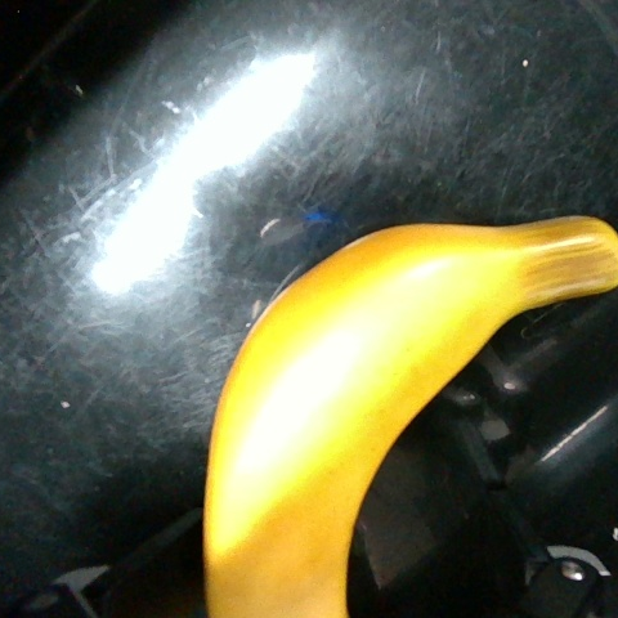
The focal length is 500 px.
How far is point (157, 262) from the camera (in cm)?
12.0
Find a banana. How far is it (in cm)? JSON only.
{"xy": [354, 374], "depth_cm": 9.3}
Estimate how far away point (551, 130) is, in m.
0.122
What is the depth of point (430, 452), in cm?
14.0
